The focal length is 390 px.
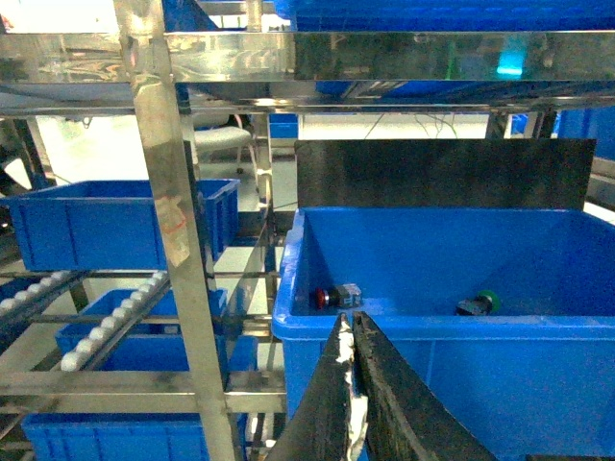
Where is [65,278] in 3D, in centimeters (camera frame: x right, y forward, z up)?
(-55.0, 84.8, -8.8)

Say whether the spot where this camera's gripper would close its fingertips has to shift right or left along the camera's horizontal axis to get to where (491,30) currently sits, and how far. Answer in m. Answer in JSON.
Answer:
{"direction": "right", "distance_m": 0.136}

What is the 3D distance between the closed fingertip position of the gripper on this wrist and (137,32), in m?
0.30

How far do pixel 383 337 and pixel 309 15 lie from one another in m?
0.28

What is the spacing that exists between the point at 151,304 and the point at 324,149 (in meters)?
0.44

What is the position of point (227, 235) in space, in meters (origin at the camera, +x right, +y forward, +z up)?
(-0.229, 0.999, 0.006)

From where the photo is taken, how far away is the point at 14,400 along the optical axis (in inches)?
18.84

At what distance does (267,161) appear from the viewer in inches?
41.53

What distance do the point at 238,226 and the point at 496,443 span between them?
0.88 meters

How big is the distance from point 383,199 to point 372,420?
570mm

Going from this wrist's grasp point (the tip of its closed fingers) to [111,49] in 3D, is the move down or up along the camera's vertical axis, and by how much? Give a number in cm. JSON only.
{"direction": "up", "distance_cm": 16.7}

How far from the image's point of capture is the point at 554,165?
61.7 centimetres

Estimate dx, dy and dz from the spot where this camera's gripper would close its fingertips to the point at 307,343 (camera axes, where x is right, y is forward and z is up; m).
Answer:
(-0.016, 0.236, -0.069)

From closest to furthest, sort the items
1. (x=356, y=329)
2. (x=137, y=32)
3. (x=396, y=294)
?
1. (x=356, y=329)
2. (x=137, y=32)
3. (x=396, y=294)

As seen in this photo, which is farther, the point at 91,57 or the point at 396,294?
the point at 396,294

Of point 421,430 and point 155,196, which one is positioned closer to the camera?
point 421,430

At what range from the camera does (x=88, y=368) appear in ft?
1.80

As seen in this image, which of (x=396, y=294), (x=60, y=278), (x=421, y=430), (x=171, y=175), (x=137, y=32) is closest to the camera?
(x=421, y=430)

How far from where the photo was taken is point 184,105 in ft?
1.10

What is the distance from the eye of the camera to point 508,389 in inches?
13.92

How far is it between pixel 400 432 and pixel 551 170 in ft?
2.22

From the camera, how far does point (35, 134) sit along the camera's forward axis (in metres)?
1.03

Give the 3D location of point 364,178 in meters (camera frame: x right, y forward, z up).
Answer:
(0.077, 0.627, 0.097)

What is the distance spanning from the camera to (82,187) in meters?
0.99

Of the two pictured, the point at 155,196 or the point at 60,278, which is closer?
the point at 155,196

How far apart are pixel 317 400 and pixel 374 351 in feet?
0.06

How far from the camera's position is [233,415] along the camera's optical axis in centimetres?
50.9
